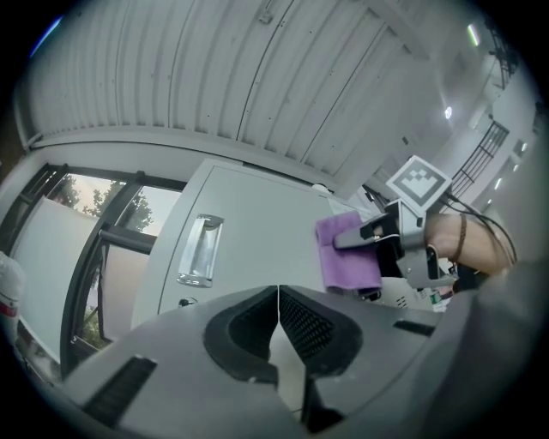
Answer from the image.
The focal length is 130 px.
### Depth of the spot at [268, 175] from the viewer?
32.8 cm

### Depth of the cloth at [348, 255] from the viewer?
19.5 cm

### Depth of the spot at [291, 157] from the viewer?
134.8 cm

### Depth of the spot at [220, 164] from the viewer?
28.5 cm

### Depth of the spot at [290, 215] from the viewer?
26.5 cm

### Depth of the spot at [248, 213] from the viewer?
22.6 cm

